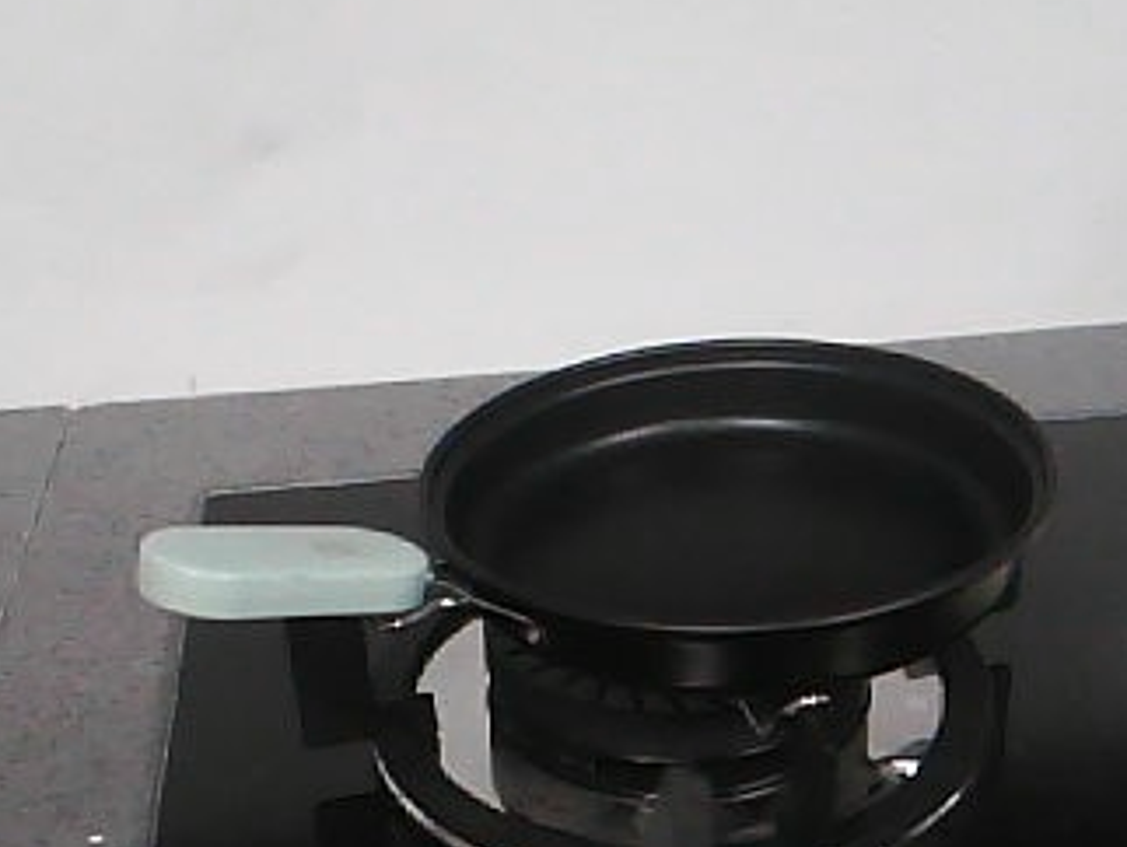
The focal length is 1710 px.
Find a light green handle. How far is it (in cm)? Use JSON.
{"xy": [197, 568], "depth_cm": 35.5}
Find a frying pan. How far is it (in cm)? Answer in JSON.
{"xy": [726, 512], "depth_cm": 49.1}
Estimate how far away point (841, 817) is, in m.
0.443
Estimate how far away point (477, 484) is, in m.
0.478
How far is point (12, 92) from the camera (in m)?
0.645
